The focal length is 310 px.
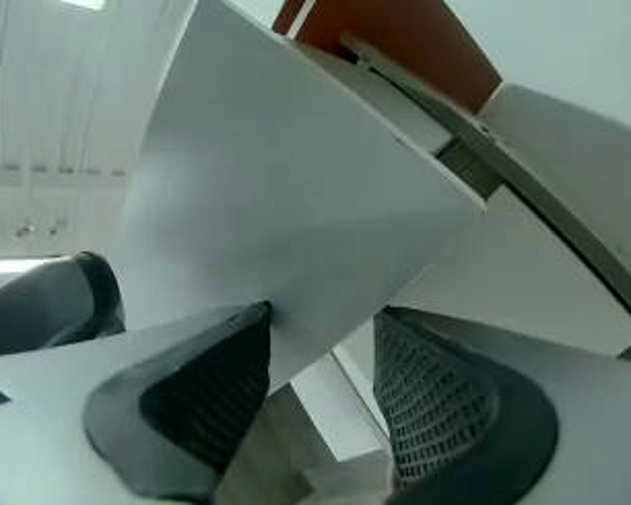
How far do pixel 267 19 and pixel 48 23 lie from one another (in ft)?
5.515

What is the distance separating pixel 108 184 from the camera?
2477mm

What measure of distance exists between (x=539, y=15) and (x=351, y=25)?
1.527 ft

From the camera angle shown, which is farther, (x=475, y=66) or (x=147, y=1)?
(x=147, y=1)

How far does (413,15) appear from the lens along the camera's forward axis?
0.230 m

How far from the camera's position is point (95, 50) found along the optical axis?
1.558 metres

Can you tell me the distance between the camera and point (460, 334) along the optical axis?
89 mm

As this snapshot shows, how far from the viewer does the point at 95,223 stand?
9.306 ft

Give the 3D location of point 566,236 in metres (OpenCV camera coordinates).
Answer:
(0.132, -0.001, 0.140)

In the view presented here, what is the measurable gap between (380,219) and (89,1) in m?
2.115

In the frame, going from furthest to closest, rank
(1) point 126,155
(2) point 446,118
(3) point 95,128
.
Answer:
(1) point 126,155, (3) point 95,128, (2) point 446,118

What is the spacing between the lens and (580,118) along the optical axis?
383mm

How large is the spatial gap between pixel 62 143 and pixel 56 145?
0.056 metres

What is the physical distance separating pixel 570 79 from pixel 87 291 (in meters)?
0.647

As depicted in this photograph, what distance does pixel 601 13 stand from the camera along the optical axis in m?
0.300

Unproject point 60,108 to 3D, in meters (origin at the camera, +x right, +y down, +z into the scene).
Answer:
(-1.915, -0.929, 1.759)

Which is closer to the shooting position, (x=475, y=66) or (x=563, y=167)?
(x=475, y=66)

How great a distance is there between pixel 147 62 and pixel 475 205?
255.5 centimetres

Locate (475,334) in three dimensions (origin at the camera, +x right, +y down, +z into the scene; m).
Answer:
(0.046, 0.026, 0.088)

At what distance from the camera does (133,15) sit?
148.9 centimetres

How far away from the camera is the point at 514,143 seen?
471 mm

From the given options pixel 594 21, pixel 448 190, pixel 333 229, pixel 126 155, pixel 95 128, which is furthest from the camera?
pixel 126 155

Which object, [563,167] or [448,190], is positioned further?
[563,167]
